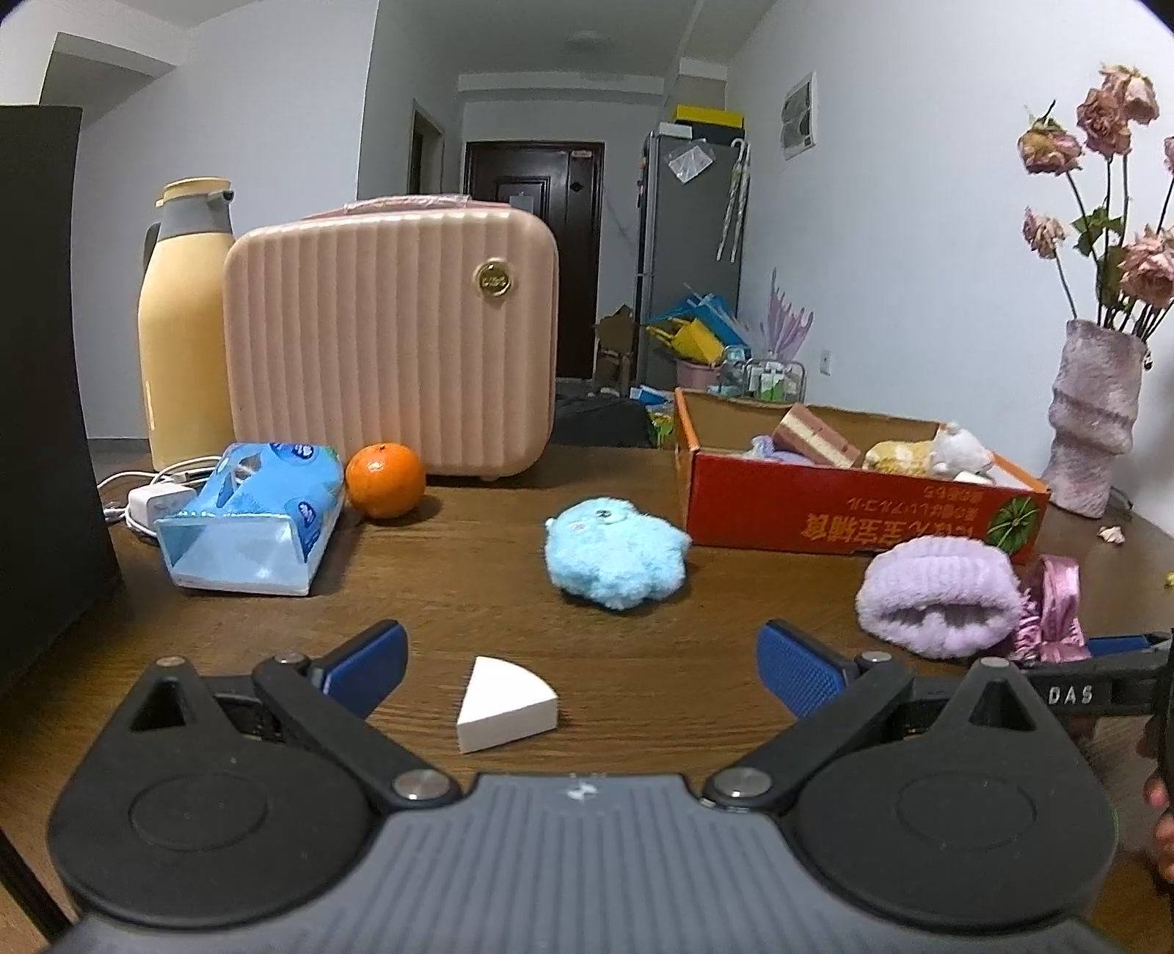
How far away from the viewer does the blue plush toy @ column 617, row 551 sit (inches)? I'd estimate 12.3in.
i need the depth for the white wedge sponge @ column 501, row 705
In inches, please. 8.2in, roughly.
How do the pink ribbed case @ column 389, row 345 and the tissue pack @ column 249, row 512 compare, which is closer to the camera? The tissue pack is in front.
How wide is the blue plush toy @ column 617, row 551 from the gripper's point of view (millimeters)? Looks like 85mm.
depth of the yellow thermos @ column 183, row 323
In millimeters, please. Depth: 409mm.
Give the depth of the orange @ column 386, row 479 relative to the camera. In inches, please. About 15.2in.
